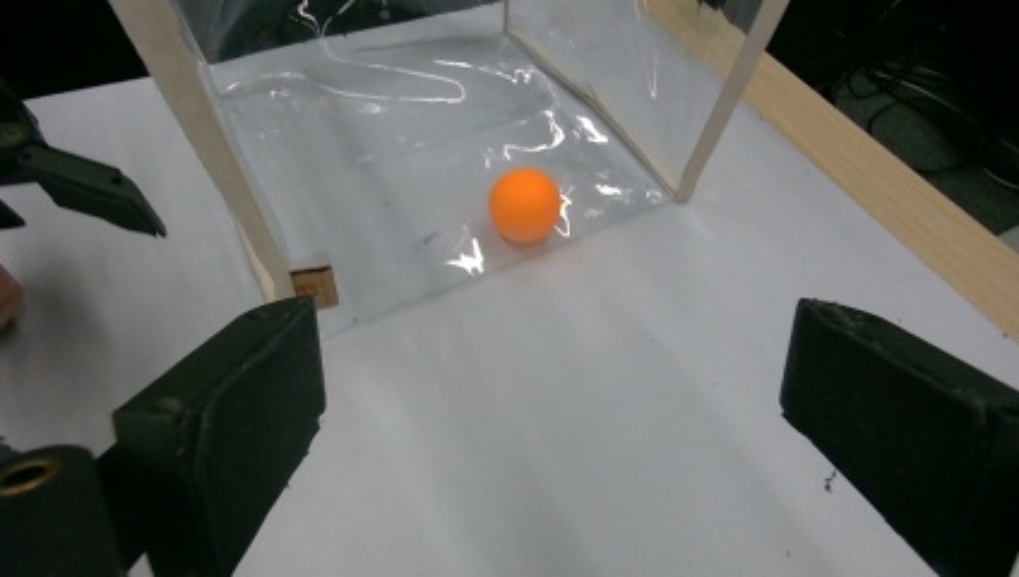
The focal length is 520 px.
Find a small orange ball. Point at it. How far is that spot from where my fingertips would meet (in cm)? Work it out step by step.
Where the fingertips would meet: pixel (550, 318), depth ~ 11.2 cm
Small orange ball: pixel (525, 191), depth ~ 27.7 cm
Ahead = object depth - fingertip depth = 27.7 - 11.2 = 16.5 cm
Right of the fingertips ~ 0.0 cm
Down from the fingertips ~ -5.8 cm
Straight-line distance = sqrt(ahead**2 + right**2 + down**2) = sqrt(16.5**2 + 0.0**2 + (-5.8)**2) = 17.5 cm
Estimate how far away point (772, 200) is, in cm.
33.5
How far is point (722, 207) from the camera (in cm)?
32.8
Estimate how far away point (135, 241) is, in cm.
28.1
